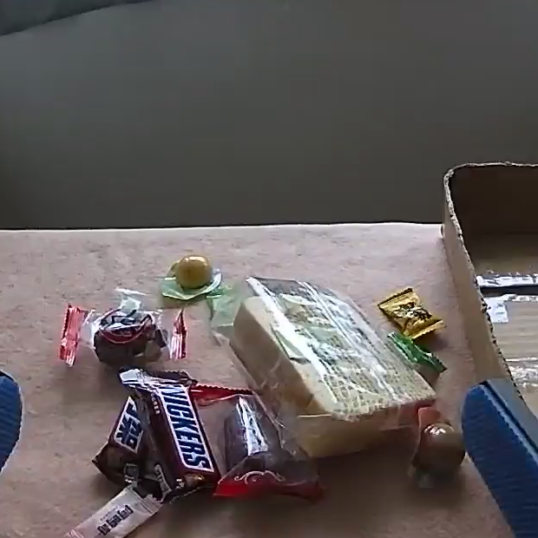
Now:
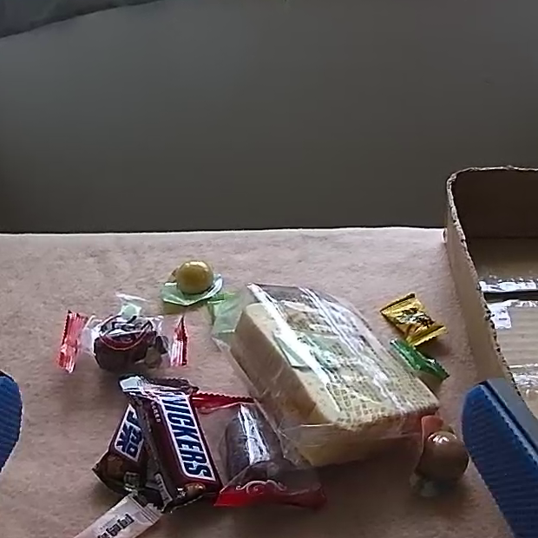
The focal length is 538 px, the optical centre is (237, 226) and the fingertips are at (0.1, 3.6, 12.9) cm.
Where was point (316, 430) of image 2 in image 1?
[314, 421]
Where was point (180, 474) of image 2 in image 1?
[179, 465]
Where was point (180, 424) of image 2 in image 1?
[179, 416]
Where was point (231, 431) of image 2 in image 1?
[230, 423]
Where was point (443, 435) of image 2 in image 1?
[440, 426]
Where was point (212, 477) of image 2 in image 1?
[210, 468]
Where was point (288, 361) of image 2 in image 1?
[286, 353]
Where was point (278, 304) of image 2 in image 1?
[276, 297]
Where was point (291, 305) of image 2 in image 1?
[289, 299]
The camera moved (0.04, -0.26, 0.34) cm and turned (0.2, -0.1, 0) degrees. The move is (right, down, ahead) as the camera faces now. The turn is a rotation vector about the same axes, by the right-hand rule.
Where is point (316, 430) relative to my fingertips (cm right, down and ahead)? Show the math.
Same point in image 1: (314, 421)
Lens distortion: too large to triangulate
Estimated depth: about 22.9 cm
Right of the camera: about 3.6 cm
Down from the camera: about 9.2 cm
From the fingertips = (right, down, depth) - fingertips = (3.6, 9.2, 22.9) - (0.1, 3.6, 12.9) = (3.5, 5.6, 10.0) cm
Between the fingers? no
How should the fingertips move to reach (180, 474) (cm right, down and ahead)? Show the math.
Same point in image 1: (179, 465)
Lens distortion: too large to triangulate
Estimated depth: about 23.3 cm
Right of the camera: about -2.7 cm
Down from the camera: about 11.7 cm
From the fingertips = (right, down, depth) - fingertips = (-2.7, 11.7, 23.3) - (0.1, 3.6, 12.9) = (-2.8, 8.1, 10.4) cm
Between the fingers? no
